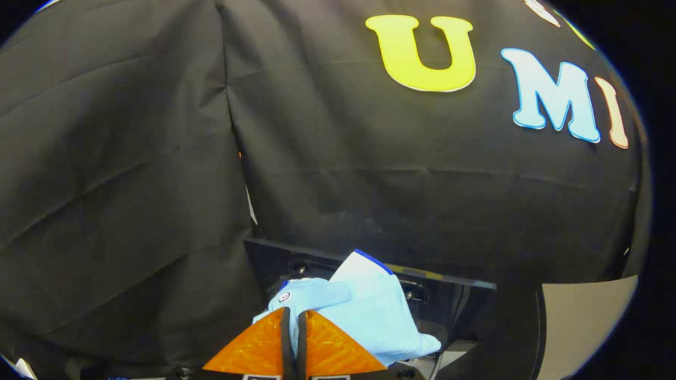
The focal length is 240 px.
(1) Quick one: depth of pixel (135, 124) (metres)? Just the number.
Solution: 0.461
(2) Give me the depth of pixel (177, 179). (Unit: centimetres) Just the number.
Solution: 58.7
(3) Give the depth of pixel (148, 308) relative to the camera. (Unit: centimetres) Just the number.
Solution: 51.6
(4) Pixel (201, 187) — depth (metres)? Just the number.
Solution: 0.649
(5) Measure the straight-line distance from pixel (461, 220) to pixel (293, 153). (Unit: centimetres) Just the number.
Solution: 60.1
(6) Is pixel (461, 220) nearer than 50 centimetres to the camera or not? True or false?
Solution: False
